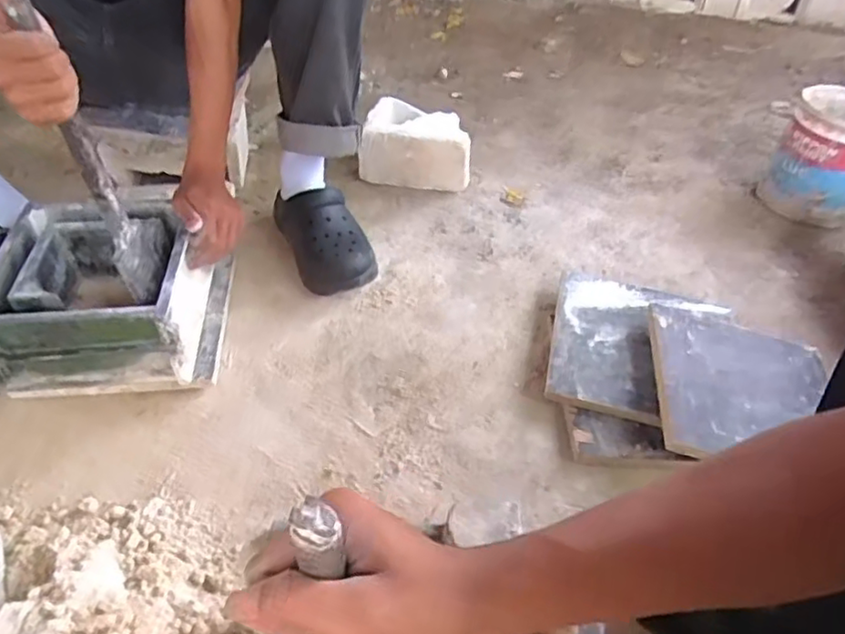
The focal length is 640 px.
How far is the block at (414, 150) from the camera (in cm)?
118.6
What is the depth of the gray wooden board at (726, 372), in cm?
82.7
